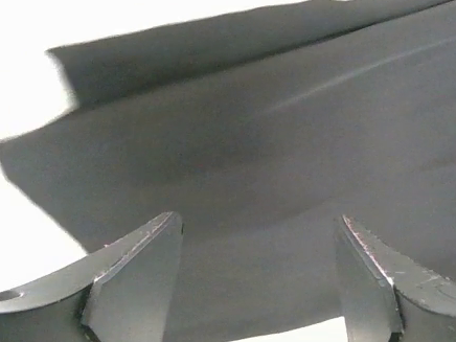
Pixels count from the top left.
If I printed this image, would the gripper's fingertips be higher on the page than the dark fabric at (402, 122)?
No.
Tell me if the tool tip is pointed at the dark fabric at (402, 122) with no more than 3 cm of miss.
No.
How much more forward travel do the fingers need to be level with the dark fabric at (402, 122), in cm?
8.2 cm.
